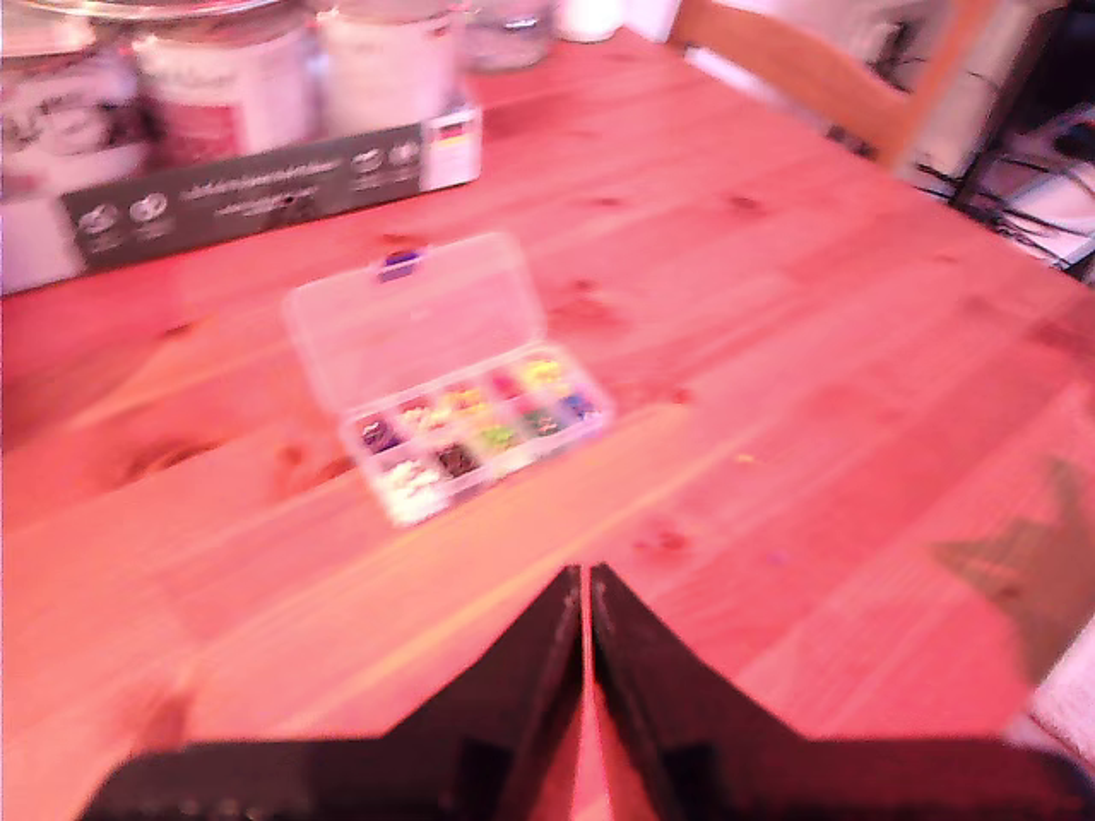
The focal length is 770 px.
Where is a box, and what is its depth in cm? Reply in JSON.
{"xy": [423, 346], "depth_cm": 42.4}
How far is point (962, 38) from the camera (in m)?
0.63
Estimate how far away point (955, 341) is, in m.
0.52
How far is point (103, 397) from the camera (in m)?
0.39
